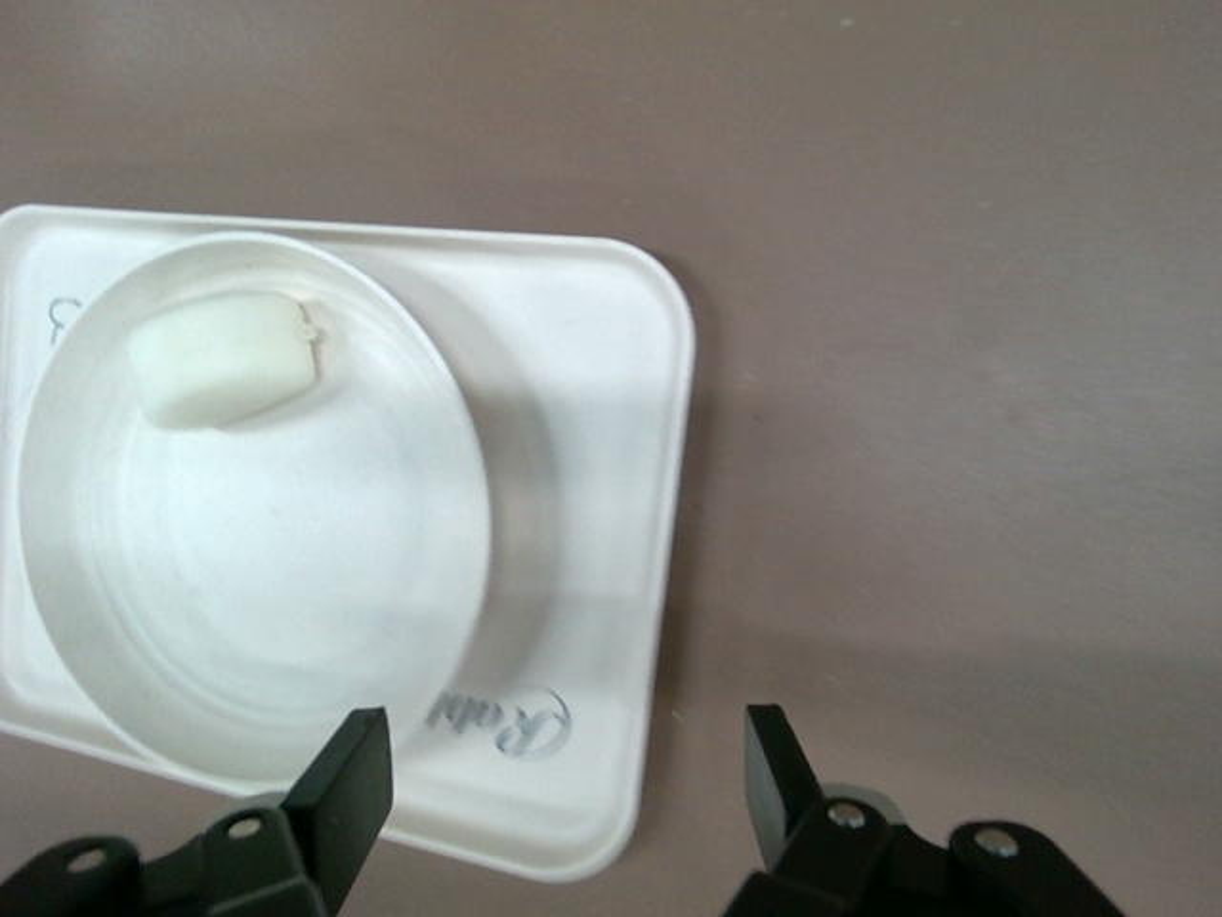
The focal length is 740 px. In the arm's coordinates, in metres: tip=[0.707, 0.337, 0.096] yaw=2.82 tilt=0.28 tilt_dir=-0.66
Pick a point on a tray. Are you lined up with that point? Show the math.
Tray: pixel (621, 575)
Where the gripper would land: (651, 630)
Gap right in the picture ≈ -0.011 m
Gap up in the picture ≈ 0.017 m
Picture right, in the arm's axes = (cos(yaw), sin(yaw)) = (cos(2.82), sin(2.82)) = (-0.949, 0.316)
Picture up, in the arm's axes = (-sin(yaw), cos(yaw)) = (-0.316, -0.949)
Move = gap right · picture right + gap up · picture up = -0.011 · (-0.949, 0.316) + 0.017 · (-0.316, -0.949) = (0.005, -0.020) m
Goal = tip + move = (0.707, 0.337) + (0.005, -0.020) = (0.712, 0.317) m
Distance to move = √(0.005² + (-0.020)²) = 0.021 m
Lined up (within 0.02 m)? 0.021 ≥ 0.02, so no
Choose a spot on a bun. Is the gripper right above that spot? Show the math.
Bun: pixel (220, 362)
Where the gripper would land: (651, 630)
Gap right in the picture ≈ -0.138 m
Gap up in the picture ≈ 0.093 m
Picture right, in the arm's axes = (cos(yaw), sin(yaw)) = (cos(2.82), sin(2.82)) = (-0.949, 0.316)
Picture up, in the arm's axes = (-sin(yaw), cos(yaw)) = (-0.316, -0.949)
Move = gap right · picture right + gap up · picture up = -0.138 · (-0.949, 0.316) + 0.093 · (-0.316, -0.949) = (0.102, -0.132) m
Goal = tip + move = (0.707, 0.337) + (0.102, -0.132) = (0.809, 0.205) m
Distance to move = √(0.102² + (-0.132)²) = 0.167 m
Lined up (within 0.02 m)? 0.167 ≥ 0.02, so no
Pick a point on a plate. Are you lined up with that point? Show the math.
Plate: pixel (251, 575)
Where the gripper would land: (651, 630)
Gap right in the picture ≈ -0.160 m
Gap up in the picture ≈ 0.013 m
Picture right, in the arm's axes = (cos(yaw), sin(yaw)) = (cos(2.82), sin(2.82)) = (-0.949, 0.316)
Picture up, in the arm's axes = (-sin(yaw), cos(yaw)) = (-0.316, -0.949)
Move = gap right · picture right + gap up · picture up = -0.160 · (-0.949, 0.316) + 0.013 · (-0.316, -0.949) = (0.148, -0.063) m
Goal = tip + move = (0.707, 0.337) + (0.148, -0.063) = (0.855, 0.274) m
Distance to move = √(0.148² + (-0.063)²) = 0.161 m
Lined up (within 0.02 m)? 0.161 ≥ 0.02, so no
